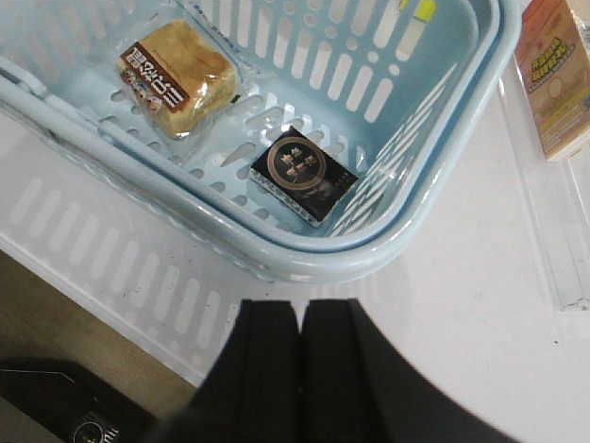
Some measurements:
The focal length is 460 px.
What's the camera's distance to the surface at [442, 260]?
It's about 40.2 cm away.
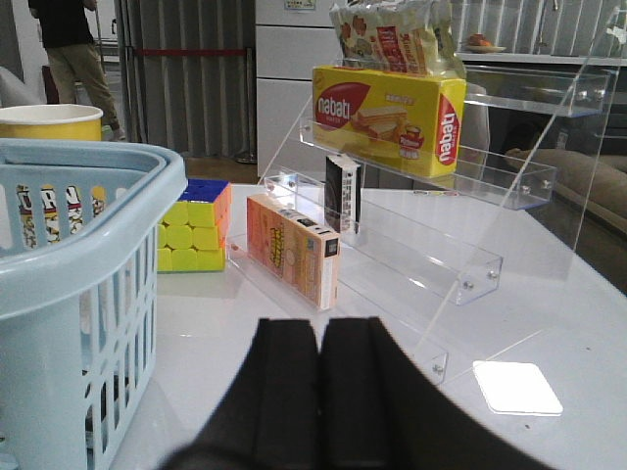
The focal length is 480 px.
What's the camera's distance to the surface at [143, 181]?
It's about 29.7 cm away.
